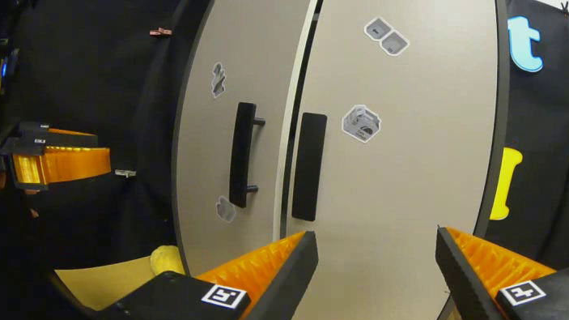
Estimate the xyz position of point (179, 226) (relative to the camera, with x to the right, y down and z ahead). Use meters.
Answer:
(-0.233, 0.163, 0.510)

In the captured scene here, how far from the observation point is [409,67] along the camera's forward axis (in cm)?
25.6

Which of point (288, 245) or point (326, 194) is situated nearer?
point (288, 245)

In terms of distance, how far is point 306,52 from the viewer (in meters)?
0.316

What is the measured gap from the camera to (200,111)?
0.429m

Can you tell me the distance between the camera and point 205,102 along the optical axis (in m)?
0.420

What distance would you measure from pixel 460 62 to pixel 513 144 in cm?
71.6

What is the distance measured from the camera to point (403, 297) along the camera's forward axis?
304mm

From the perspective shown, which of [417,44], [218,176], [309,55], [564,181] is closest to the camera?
[417,44]

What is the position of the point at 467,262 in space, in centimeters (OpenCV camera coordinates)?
(7.6, 5.9, 8.9)

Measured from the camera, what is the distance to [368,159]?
292 mm

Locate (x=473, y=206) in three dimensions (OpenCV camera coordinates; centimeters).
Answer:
(21.5, 7.4, 24.4)

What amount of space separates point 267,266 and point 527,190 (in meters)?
1.006

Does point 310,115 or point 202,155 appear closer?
point 310,115

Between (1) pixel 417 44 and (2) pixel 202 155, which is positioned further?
(2) pixel 202 155

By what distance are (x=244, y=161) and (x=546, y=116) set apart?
1.010 m

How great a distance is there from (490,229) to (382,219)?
77.9 cm

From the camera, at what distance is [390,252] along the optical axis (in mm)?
298

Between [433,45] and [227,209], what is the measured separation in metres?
0.395

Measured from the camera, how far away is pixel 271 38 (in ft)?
1.081

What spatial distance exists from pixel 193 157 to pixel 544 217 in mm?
1159

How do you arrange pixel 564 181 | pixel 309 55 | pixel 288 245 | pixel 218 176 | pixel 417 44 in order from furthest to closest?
pixel 564 181 > pixel 218 176 > pixel 309 55 > pixel 417 44 > pixel 288 245

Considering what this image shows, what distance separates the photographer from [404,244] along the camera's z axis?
288 mm
